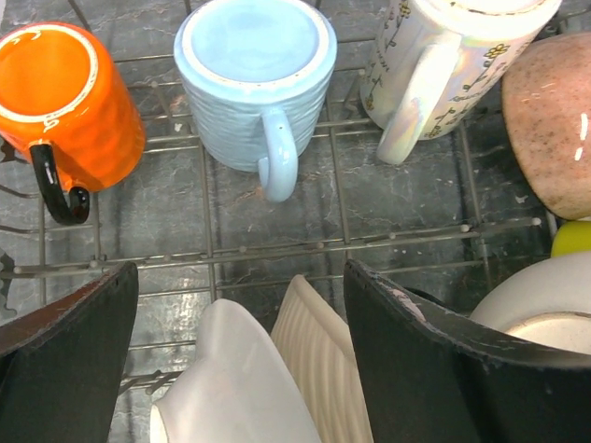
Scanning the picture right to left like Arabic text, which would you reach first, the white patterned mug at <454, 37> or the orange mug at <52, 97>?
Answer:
the white patterned mug
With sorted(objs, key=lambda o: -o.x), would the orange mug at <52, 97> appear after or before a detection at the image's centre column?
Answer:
after
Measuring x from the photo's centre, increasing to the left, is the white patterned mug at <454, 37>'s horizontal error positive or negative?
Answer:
negative
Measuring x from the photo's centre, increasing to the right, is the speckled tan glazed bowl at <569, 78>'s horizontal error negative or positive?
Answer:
positive
